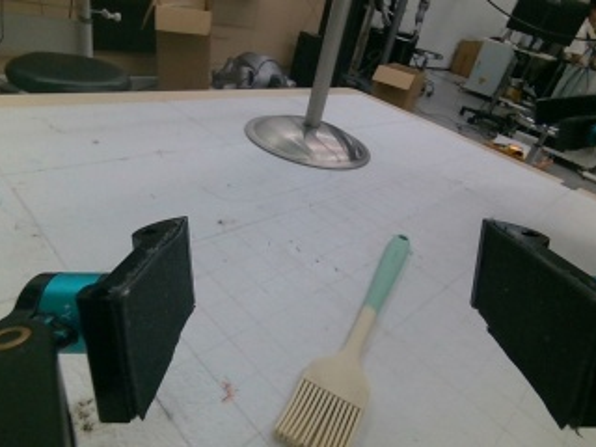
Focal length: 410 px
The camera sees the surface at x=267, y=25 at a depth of 2.974 meters.
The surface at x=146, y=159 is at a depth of 0.350 meters.
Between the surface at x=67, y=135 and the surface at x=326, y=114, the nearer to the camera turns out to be the surface at x=67, y=135.
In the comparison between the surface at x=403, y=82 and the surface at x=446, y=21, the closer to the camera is the surface at x=403, y=82.
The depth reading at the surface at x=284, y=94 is 0.633 meters.
